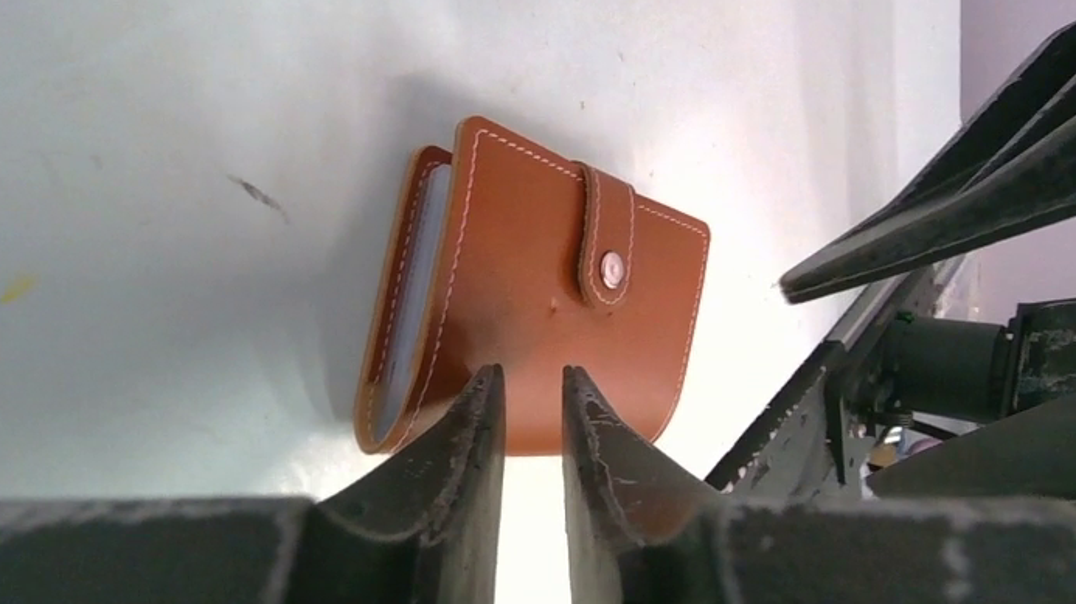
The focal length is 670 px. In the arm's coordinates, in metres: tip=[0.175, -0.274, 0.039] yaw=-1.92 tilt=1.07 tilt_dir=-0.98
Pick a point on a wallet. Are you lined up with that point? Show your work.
Wallet: pixel (542, 278)
Spot straight below the gripper: (439, 362)
Error right in the picture ≈ 0.013 m
Error up in the picture ≈ 0.022 m
Picture right, in the arm's axes = (cos(yaw), sin(yaw)) = (cos(-1.92), sin(-1.92)) = (-0.342, -0.940)
Picture up, in the arm's axes = (-sin(yaw), cos(yaw)) = (0.940, -0.342)
Move = error right · picture right + error up · picture up = 0.013 · (-0.342, -0.940) + 0.022 · (0.940, -0.342) = (0.016, -0.020) m
Goal = tip + move = (0.175, -0.274) + (0.016, -0.020) = (0.191, -0.294) m
Length of the move = √(0.016² + (-0.020)²) = 0.026 m
Lined up (within 0.02 m)? 0.026 ≥ 0.02, so no
